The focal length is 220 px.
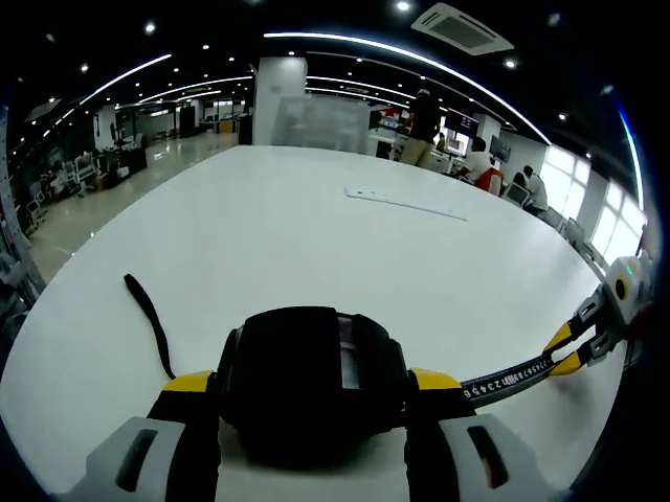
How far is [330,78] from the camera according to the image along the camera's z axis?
420.2 cm

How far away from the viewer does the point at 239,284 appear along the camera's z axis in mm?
197

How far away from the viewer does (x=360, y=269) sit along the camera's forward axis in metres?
0.229

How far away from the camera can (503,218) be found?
1.509ft

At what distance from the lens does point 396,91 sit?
424.6cm

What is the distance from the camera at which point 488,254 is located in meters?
0.287

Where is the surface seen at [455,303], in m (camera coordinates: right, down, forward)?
(0.136, 0.041, 0.200)

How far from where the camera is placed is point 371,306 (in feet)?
0.626

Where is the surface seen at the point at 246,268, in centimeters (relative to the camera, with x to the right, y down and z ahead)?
(-8.0, 0.4, 21.5)

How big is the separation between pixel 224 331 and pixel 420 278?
0.652 ft

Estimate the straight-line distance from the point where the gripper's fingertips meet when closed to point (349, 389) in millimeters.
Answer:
55

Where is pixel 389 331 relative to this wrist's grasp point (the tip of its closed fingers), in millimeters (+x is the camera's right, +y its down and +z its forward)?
(50, -4, 57)

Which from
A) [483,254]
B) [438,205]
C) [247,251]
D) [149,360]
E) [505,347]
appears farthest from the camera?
[438,205]

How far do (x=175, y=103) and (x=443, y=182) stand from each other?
6.603 metres

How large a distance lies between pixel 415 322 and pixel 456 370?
2.30 inches

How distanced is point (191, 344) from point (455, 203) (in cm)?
56.4

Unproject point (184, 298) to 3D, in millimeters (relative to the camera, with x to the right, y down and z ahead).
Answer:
(-130, 32, 175)

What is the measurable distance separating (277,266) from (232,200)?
0.192 meters

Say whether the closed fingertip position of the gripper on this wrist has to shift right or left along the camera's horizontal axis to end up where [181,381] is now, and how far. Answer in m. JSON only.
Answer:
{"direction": "left", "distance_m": 0.067}

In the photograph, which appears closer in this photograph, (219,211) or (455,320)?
(455,320)

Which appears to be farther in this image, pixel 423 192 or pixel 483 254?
pixel 423 192

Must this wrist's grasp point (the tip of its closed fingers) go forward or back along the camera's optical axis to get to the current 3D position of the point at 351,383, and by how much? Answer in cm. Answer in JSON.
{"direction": "back", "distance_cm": 5.0}

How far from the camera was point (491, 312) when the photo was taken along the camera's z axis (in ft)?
0.631

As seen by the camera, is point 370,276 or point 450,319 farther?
point 370,276

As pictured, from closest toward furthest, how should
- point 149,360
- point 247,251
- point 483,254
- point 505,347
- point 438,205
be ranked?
point 149,360 → point 505,347 → point 247,251 → point 483,254 → point 438,205

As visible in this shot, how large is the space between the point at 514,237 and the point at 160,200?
2.504 ft

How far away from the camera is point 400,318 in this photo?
0.183 meters
